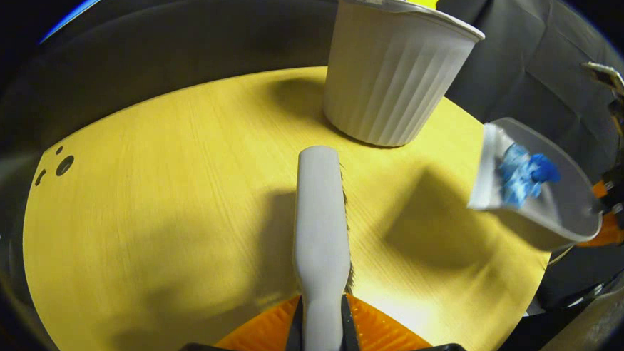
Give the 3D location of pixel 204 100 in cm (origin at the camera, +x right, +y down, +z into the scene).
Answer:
(-18.5, -14.9, 34.4)

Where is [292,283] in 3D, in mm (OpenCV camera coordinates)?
(-18, 103, 173)

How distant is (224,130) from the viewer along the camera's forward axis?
295 mm

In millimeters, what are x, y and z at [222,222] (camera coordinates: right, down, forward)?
(-86, 49, 203)

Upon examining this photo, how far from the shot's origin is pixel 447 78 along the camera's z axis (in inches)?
7.92

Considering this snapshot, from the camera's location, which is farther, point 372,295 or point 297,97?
point 297,97

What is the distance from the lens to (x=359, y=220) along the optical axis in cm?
22.1

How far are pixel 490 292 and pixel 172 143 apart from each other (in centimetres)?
45.6

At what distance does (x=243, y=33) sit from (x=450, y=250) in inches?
19.08

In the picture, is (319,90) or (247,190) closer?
(247,190)

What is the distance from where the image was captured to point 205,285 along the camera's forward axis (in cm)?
15.9

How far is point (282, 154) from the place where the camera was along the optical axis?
0.275m

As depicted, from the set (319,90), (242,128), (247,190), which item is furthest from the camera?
(319,90)

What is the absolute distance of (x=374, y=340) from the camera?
0.071m

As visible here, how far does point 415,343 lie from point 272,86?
1.443 feet

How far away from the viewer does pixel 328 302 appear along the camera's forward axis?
0.306 feet

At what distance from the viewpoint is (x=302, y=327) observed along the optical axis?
0.087m

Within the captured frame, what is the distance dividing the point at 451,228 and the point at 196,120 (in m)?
0.385

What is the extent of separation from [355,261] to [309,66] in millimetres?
473

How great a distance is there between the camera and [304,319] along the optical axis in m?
0.089

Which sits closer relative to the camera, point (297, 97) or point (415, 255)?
point (415, 255)

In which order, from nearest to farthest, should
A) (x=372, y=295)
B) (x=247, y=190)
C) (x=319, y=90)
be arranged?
(x=372, y=295) → (x=247, y=190) → (x=319, y=90)

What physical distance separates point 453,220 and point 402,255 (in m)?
0.095
